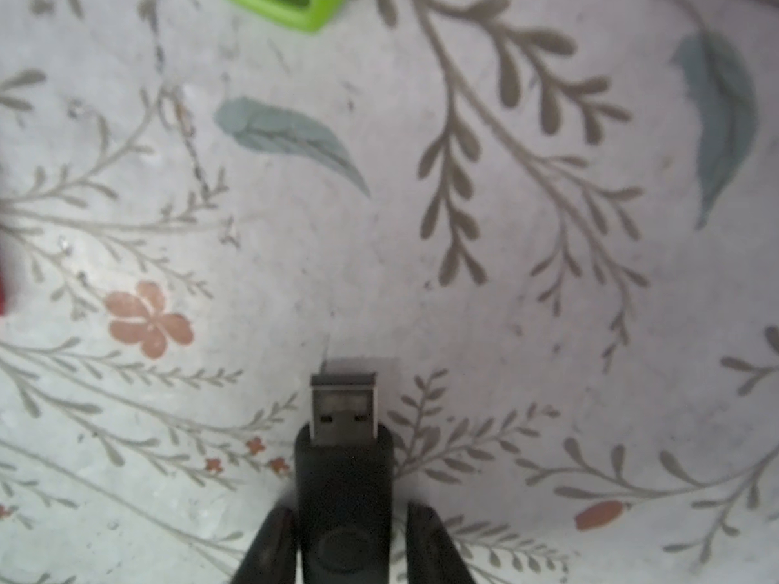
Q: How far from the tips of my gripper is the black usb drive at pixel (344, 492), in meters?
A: roughly 0.017 m
